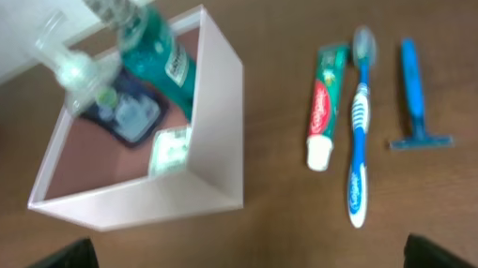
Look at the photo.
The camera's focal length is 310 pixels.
Starting from the centre of the picture, which direction leads toward the Colgate toothpaste tube, left or right?

right

If air were blown at the Colgate toothpaste tube from the outside inward toward the photo's middle, which way would the Colgate toothpaste tube be pushed, right or left?

left

